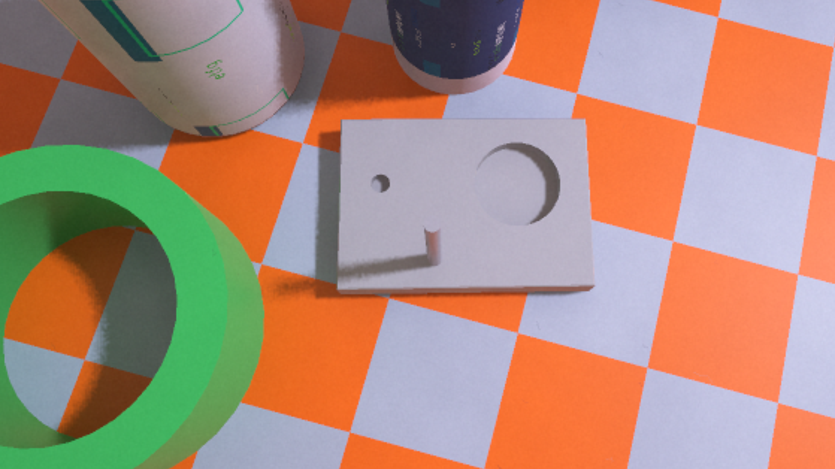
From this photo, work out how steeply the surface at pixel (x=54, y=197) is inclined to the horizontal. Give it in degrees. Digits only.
89
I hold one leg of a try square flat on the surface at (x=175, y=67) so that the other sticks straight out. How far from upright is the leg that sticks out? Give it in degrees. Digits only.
90
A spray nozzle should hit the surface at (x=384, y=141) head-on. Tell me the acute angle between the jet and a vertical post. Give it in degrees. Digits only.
0
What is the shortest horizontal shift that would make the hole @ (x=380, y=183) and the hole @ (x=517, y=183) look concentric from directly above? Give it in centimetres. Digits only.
5
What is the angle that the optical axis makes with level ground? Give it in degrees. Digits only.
77
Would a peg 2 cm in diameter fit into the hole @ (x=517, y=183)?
Yes.
